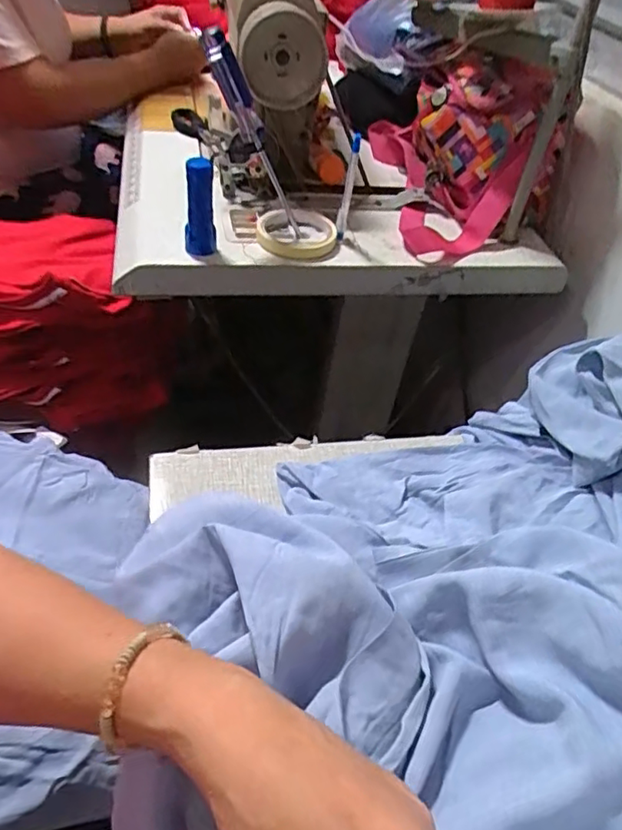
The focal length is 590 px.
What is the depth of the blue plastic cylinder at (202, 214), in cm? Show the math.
Endpoints: (197, 156), (201, 258)
Actual span ~ 10.4 cm
Span in the image = sqrt((201 - 197)**2 + (258 - 156)**2) = 102 px
Depth = focal length * actual span / span in the image = 590 * 10.4 / 102 = 60.2 cm
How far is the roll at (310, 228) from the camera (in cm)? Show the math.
Endpoints: (255, 235), (336, 235)
Actual span ~ 9.4 cm
Span in the image = 336 - 255 = 81 px
Depth = focal length * actual span / span in the image = 590 * 9.4 / 81 = 68.5 cm
